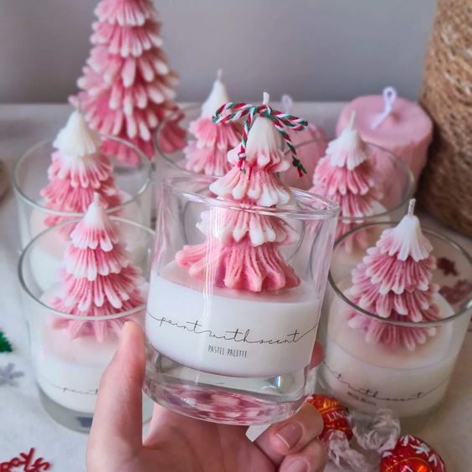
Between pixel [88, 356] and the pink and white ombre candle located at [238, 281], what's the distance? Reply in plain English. They're about 12.7 centimeters apart.
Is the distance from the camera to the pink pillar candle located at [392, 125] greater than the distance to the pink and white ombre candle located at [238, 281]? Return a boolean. True
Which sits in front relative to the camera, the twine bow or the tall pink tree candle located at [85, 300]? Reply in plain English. The twine bow is closer to the camera.
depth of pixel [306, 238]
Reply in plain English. 49.5 centimeters.
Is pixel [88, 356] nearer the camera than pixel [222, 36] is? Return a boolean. True
